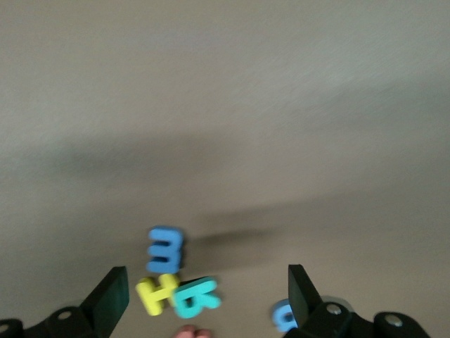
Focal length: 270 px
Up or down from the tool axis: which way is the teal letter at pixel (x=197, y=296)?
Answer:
For pointing at the teal letter at pixel (x=197, y=296), the required vertical shift in the gripper's own frame is down.
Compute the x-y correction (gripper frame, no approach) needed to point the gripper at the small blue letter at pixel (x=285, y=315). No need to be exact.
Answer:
You'd move 6 centimeters to the right and 7 centimeters down.
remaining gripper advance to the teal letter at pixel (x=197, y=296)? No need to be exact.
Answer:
About 5 centimeters.
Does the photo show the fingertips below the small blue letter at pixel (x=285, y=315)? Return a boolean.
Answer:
False.
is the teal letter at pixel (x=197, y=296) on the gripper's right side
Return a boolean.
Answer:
False
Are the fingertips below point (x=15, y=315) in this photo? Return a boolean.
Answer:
False.
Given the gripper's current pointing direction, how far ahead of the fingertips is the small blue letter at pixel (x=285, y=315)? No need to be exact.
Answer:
Estimated 6 centimeters.
